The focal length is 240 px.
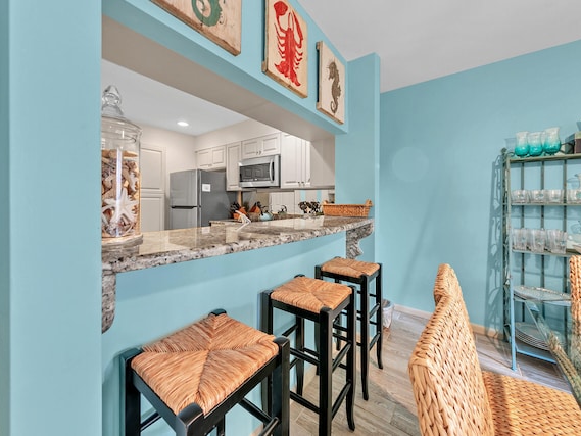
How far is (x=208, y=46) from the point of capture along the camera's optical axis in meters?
1.02

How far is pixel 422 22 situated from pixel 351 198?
1436mm

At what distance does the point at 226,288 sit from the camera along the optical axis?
3.55 ft

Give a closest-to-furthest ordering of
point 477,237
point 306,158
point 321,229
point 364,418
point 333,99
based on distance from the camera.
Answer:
point 321,229 → point 364,418 → point 333,99 → point 477,237 → point 306,158

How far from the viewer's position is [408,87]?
9.39 feet

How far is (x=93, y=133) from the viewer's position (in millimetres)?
521

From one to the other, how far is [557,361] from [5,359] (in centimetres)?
176

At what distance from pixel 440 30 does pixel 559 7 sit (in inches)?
28.4

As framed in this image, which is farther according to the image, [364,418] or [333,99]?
[333,99]

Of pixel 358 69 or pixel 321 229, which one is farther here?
pixel 358 69

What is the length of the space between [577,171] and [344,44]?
2.21 meters

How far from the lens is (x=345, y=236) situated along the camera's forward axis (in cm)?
215

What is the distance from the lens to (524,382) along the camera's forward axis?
1066mm

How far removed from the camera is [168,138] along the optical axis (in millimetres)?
4276

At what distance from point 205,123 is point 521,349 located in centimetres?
464

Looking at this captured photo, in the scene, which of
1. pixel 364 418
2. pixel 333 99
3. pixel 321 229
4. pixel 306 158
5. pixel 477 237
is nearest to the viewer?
pixel 321 229

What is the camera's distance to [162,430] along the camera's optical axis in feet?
2.94

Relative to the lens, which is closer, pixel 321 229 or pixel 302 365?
pixel 321 229

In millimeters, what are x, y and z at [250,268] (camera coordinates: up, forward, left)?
(-248, 1203, 202)

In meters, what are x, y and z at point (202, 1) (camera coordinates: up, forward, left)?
(0.88, 0.97, 0.36)

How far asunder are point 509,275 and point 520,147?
1122 mm

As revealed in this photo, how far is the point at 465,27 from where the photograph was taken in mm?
1940

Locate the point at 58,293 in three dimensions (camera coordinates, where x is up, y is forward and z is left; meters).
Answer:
(-0.15, 0.47, 0.47)
